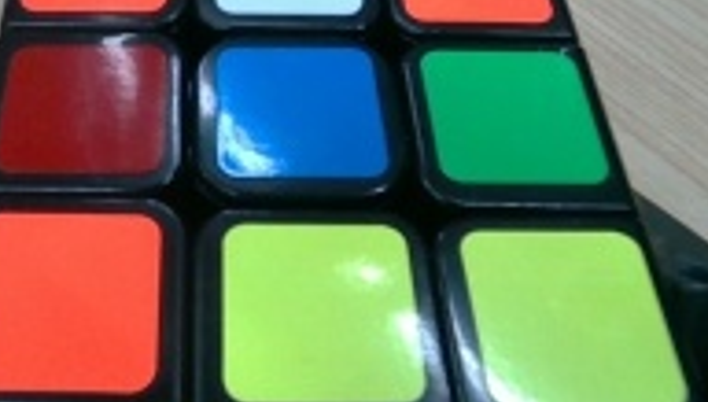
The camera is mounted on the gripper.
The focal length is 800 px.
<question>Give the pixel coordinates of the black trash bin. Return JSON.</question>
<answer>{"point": null}</answer>
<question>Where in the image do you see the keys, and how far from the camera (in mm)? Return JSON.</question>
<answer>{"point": null, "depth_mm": null}</answer>
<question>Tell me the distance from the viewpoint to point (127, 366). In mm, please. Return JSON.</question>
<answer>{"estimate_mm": 56}</answer>
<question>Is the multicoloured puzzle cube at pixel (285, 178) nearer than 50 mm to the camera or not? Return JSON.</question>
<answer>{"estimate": false}</answer>
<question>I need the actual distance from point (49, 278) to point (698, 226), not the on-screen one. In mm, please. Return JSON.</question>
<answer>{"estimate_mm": 114}</answer>
